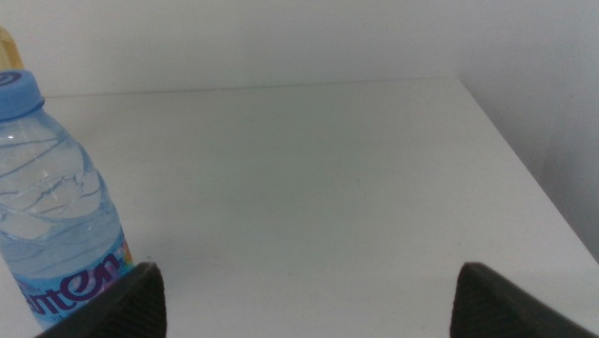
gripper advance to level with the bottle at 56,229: 12.3 cm.
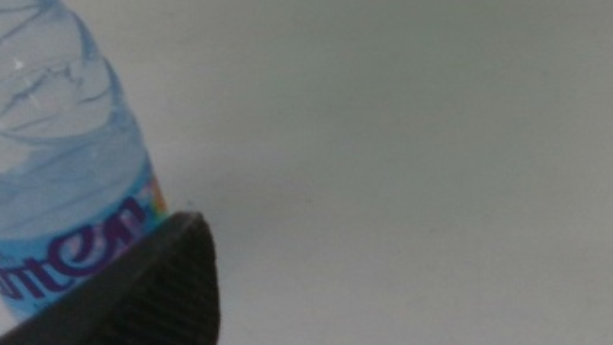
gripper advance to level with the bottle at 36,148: 12.5 cm.
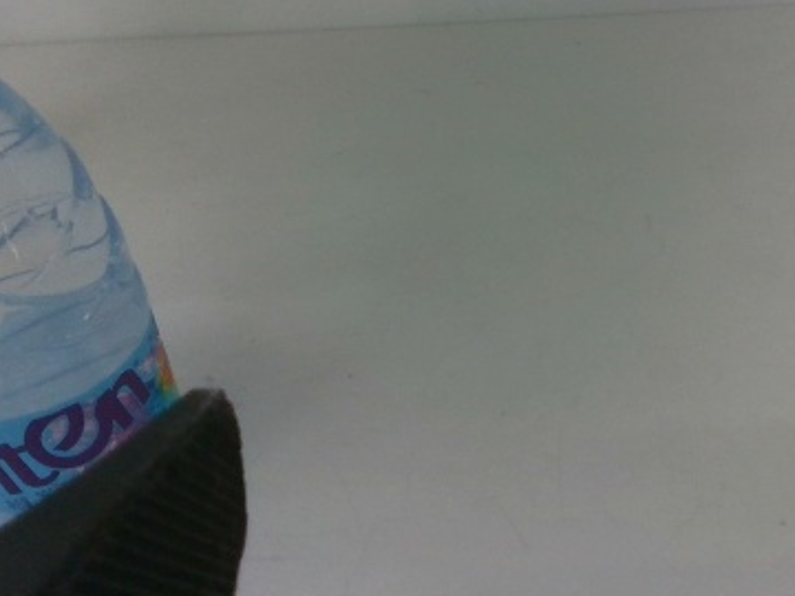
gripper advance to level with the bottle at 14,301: 12.5 cm.
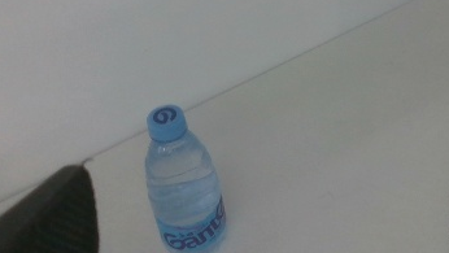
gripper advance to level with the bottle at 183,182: 32.0 cm.
